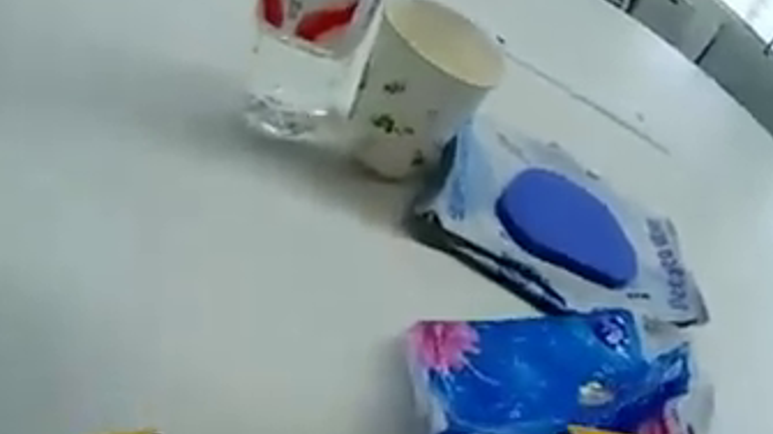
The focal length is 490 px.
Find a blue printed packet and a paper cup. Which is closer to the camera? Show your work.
Blue printed packet: at (451, 215), depth: about 24.6 cm
Paper cup: at (434, 65), depth: about 20.0 cm
Compare the depths: 20.0 < 24.6
Answer: paper cup
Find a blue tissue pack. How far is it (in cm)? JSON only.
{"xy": [497, 384], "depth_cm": 18.5}
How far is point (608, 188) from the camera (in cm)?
32.8
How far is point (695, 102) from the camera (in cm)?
68.0
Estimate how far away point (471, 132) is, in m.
0.295
